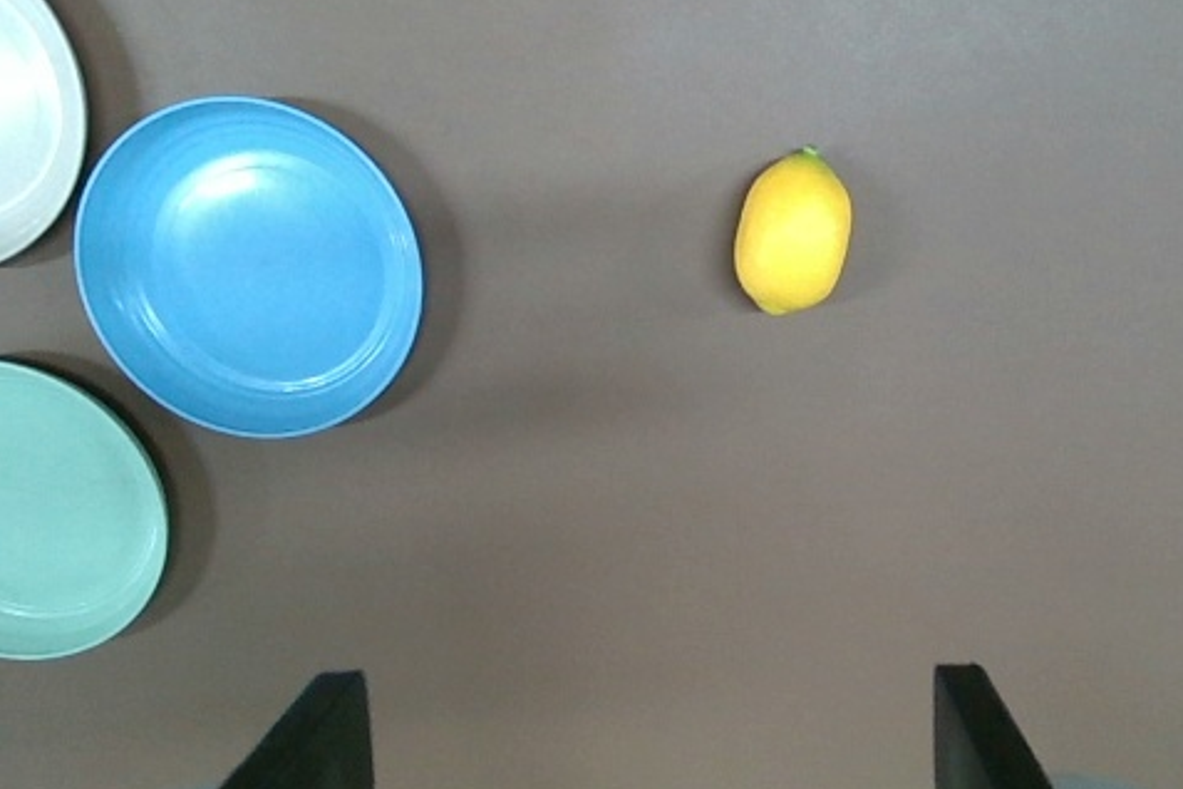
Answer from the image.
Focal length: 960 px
Q: If you cut the picture in two and binned the half without the lemon, which half, right or left, did you bin?
A: left
Q: If the blue plate @ x=246, y=251 were tagged 'small' and the lemon tagged 'large', would the tags be wrong?
A: yes
Q: Would a sleeve tailored to the blue plate @ x=246, y=251 be too loose on the lemon?
A: yes
